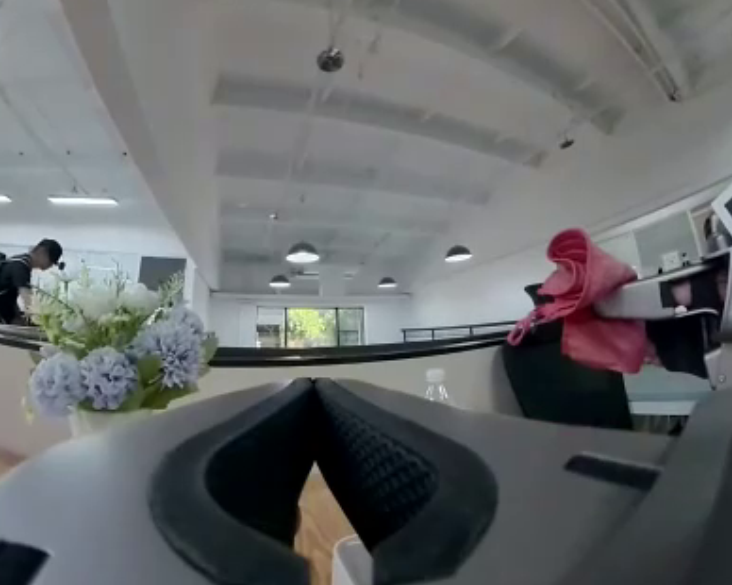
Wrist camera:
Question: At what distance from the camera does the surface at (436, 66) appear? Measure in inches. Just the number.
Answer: 96.1

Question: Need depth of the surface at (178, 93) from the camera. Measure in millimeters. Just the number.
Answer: 1427

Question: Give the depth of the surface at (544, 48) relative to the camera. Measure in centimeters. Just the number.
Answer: 218.9

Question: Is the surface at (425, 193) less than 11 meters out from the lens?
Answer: yes

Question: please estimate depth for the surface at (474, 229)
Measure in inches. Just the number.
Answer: 221.5

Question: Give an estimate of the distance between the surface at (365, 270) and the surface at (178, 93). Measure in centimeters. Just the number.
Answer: 543.1

